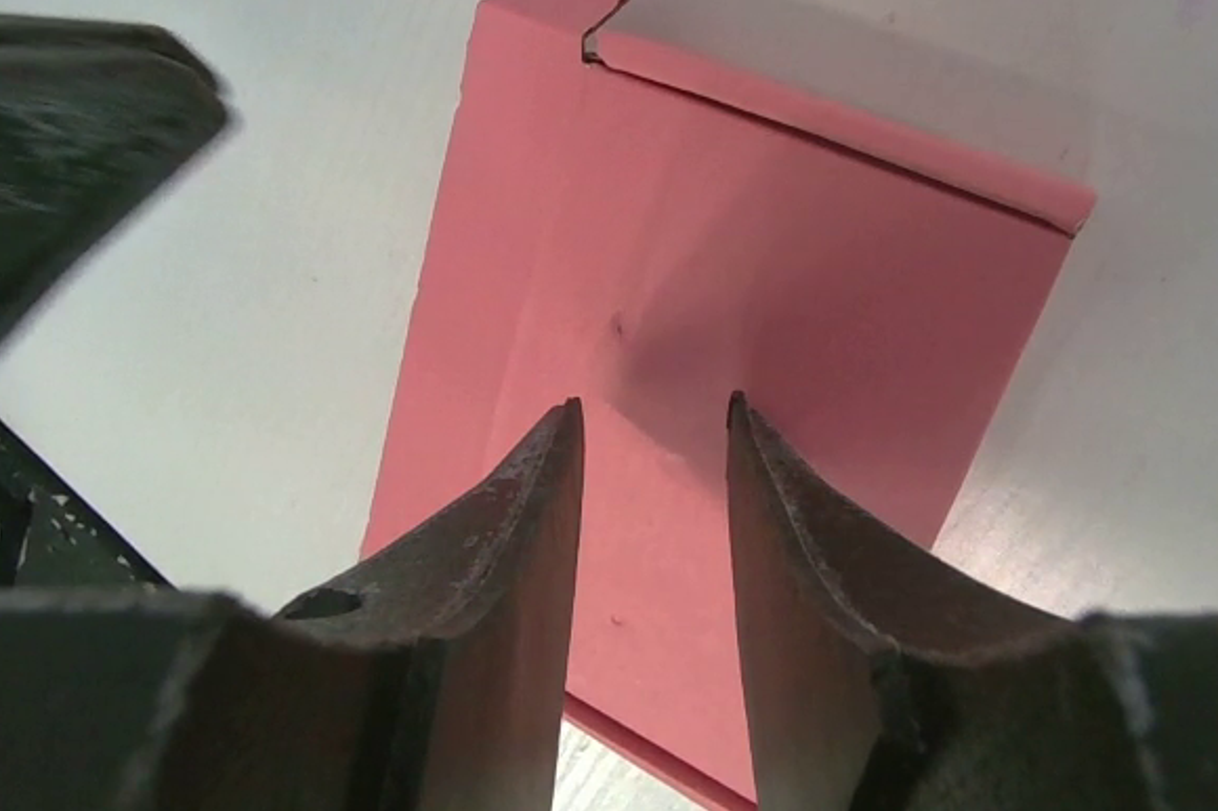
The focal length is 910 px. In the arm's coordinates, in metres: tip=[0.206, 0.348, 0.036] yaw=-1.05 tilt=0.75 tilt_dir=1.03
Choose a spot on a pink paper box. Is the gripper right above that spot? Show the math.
Pink paper box: pixel (710, 236)
Spot straight below the gripper: (670, 410)
Offset right in the picture ≈ 0.007 m
Offset up in the picture ≈ 0.030 m
Picture right, in the arm's axes = (cos(yaw), sin(yaw)) = (cos(-1.05), sin(-1.05)) = (0.498, -0.867)
Picture up, in the arm's axes = (-sin(yaw), cos(yaw)) = (0.867, 0.498)
Move = offset right × picture right + offset up × picture up = 0.007 × (0.498, -0.867) + 0.030 × (0.867, 0.498) = (0.029, 0.009) m
Goal = tip + move = (0.206, 0.348) + (0.029, 0.009) = (0.235, 0.357) m
Distance to move = √(0.029² + 0.009²) = 0.030 m
Lined up (within 0.02 m)? 0.030 ≥ 0.02, so no
